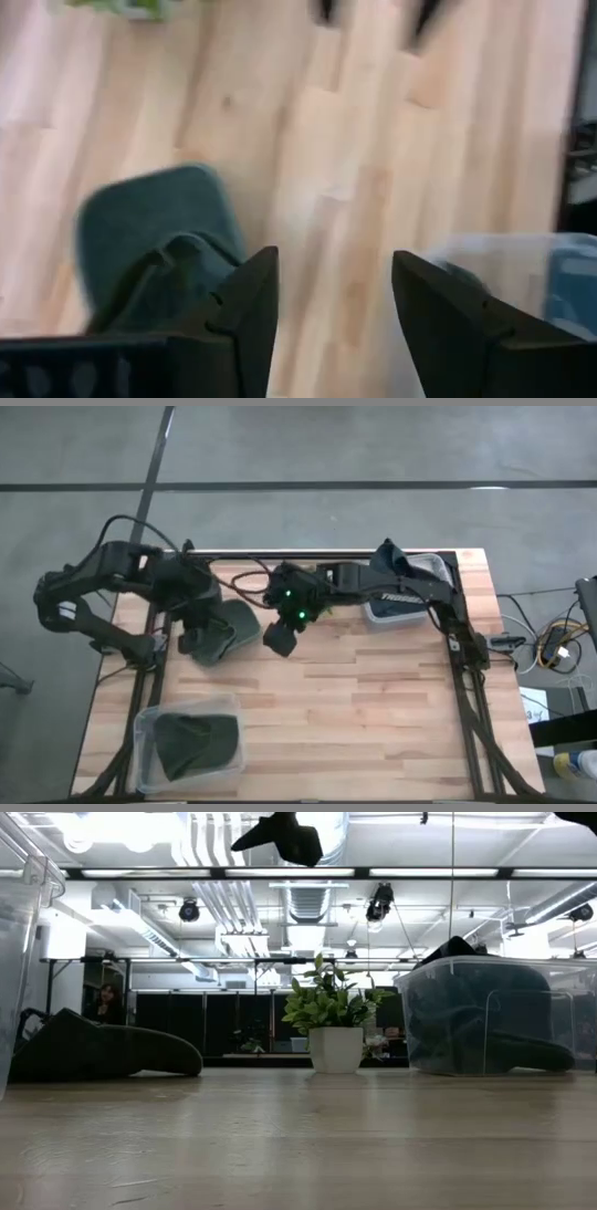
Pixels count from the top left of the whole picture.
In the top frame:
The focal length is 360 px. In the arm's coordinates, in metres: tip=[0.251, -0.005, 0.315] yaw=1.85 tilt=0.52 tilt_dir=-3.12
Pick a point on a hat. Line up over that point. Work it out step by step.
Hat: at (163, 237)
Where the gripper would land: (278, 260)
Offset right in the picture ≈ -0.126 m
Offset up in the picture ≈ 0.024 m
Picture right, in the arm's axes = (cos(yaw), sin(yaw)) = (cos(1.85), sin(1.85)) = (-0.276, 0.961)
Picture up, in the arm's axes = (-sin(yaw), cos(yaw)) = (-0.961, -0.276)
Move = offset right * picture right + offset up * picture up = -0.126 * (-0.276, 0.961) + 0.024 * (-0.961, -0.276) = (0.012, -0.128) m
Goal = tip + move = (0.251, -0.005) + (0.012, -0.128) = (0.263, -0.133) m
Length of the move = sqrt(0.012^2 + (-0.128)^2) = 0.129 m
Lined up to begin with (within 0.02 m)? 0.129 >= 0.02, so no
